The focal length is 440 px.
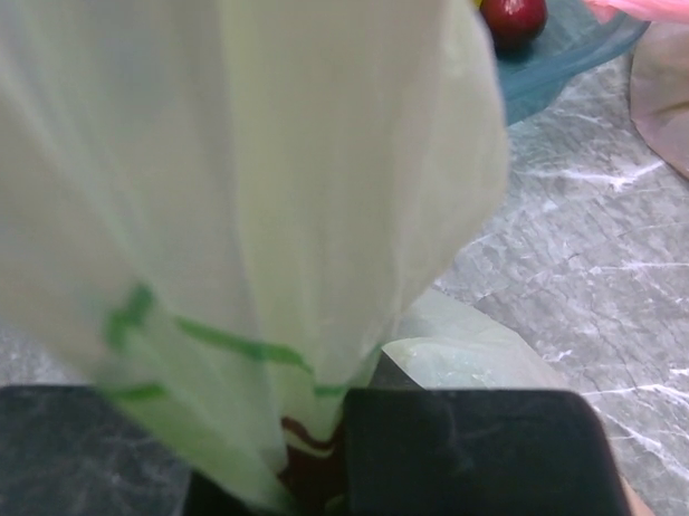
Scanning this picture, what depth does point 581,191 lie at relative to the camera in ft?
1.010

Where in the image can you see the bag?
(314, 440)

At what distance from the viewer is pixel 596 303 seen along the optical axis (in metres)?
0.275

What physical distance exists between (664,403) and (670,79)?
0.731 feet

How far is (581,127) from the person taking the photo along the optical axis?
330mm

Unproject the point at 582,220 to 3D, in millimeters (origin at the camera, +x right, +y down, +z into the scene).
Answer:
(165, -26, 299)

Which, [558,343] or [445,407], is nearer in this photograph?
[445,407]

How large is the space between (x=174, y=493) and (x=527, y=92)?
0.877ft

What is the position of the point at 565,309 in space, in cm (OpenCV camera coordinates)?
(14.1, 3.3, 27.5)

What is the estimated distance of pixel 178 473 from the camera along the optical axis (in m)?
0.032

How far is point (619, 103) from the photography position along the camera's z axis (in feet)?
1.108

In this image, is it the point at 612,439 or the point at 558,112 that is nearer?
the point at 612,439

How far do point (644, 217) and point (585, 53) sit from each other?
0.404ft

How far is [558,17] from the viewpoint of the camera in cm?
37.7

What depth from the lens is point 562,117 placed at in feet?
1.097

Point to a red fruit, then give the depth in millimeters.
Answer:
[513,13], 330 millimeters

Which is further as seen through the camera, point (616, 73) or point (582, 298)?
point (616, 73)

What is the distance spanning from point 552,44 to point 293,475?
1.362 ft

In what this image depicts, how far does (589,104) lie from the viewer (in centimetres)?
33.9
